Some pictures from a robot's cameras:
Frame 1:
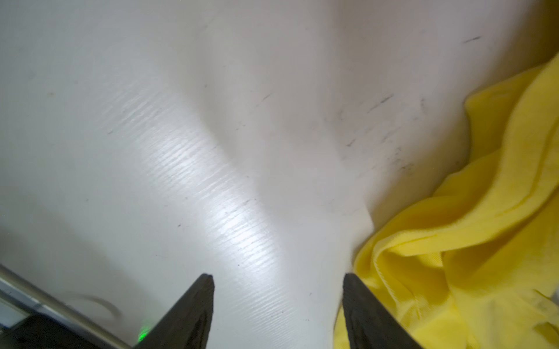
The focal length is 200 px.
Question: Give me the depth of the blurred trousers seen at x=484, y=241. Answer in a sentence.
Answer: The blurred trousers seen at x=484, y=241 sit about 0.14 m away.

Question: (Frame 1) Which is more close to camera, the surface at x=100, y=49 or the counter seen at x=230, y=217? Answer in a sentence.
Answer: It looks like the surface at x=100, y=49 is nearer.

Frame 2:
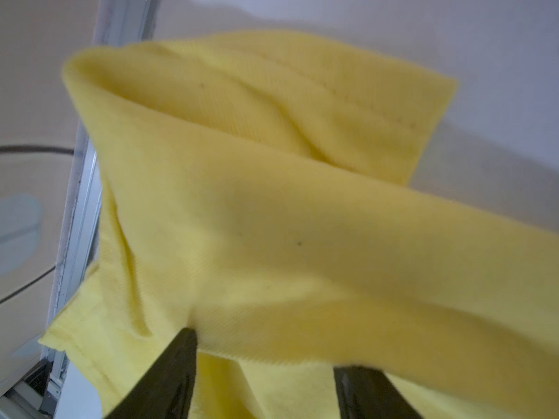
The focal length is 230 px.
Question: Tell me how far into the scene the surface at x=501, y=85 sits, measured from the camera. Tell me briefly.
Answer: Estimated at 0.07 m.

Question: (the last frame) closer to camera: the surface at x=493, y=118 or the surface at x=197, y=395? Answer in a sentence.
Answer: The nearer one is the surface at x=493, y=118.

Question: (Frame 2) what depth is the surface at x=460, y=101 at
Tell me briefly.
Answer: 0.07 m from the camera.

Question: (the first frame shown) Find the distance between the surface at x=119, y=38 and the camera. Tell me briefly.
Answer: About 0.10 m.

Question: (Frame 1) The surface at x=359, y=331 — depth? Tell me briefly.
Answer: Around 0.08 m.

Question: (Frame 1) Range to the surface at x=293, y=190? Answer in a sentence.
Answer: It's 0.15 m away.

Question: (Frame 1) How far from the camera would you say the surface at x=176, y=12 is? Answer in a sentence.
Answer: That's 0.10 m.

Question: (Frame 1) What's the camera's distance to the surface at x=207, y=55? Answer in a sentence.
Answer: The camera is 0.11 m from the surface at x=207, y=55.

